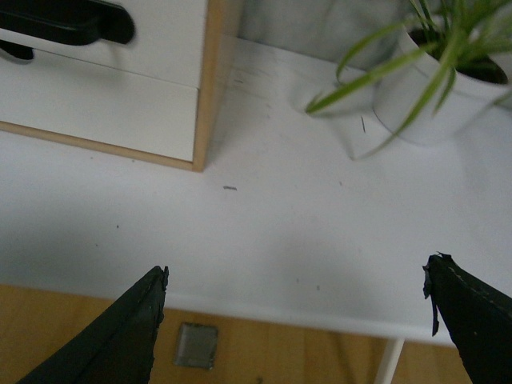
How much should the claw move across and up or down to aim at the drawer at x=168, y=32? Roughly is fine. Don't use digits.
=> left eight centimetres, up six centimetres
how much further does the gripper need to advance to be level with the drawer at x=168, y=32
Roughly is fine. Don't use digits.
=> twenty centimetres
